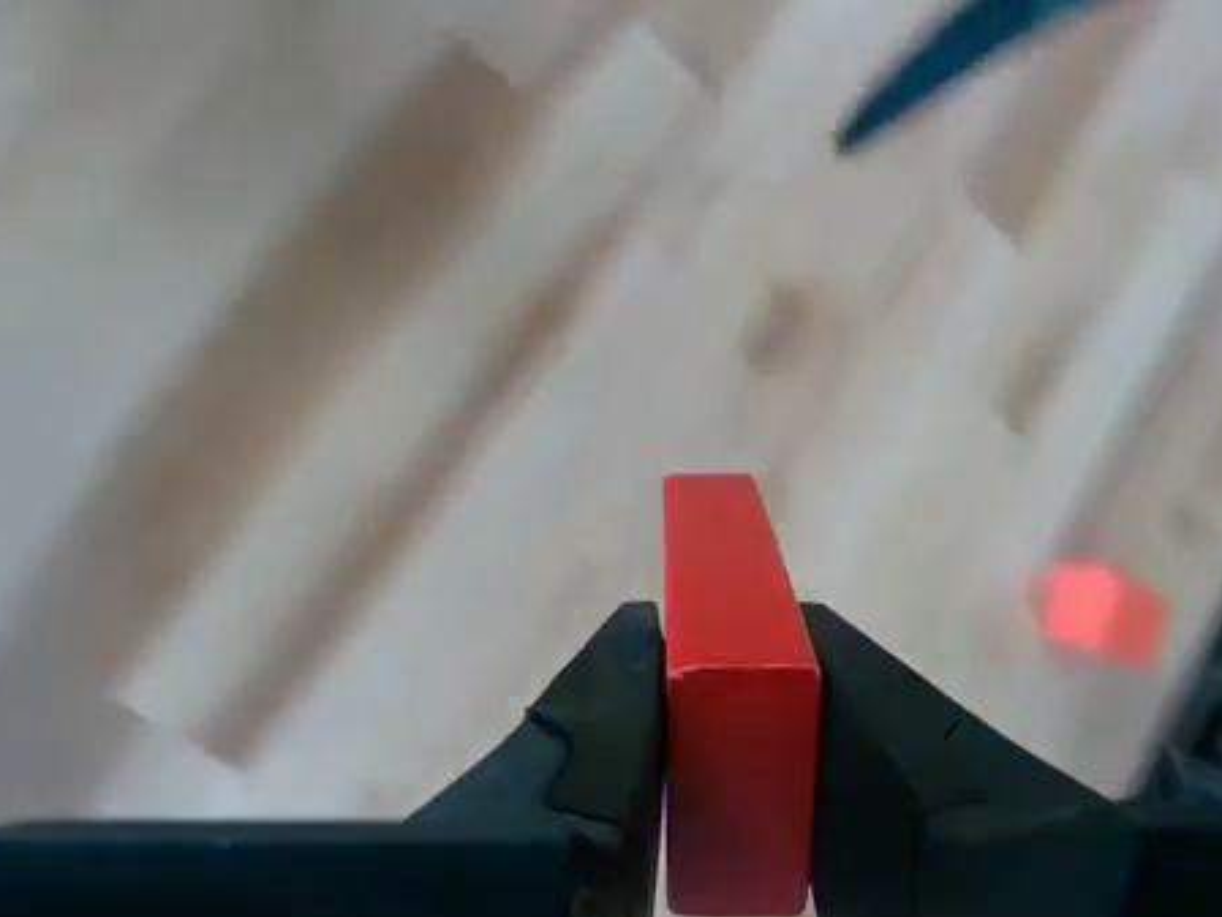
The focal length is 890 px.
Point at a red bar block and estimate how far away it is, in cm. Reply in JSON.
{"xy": [738, 678], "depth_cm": 8.2}
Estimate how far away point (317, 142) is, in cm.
27.6
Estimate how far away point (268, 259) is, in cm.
27.2
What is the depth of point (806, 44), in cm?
33.5
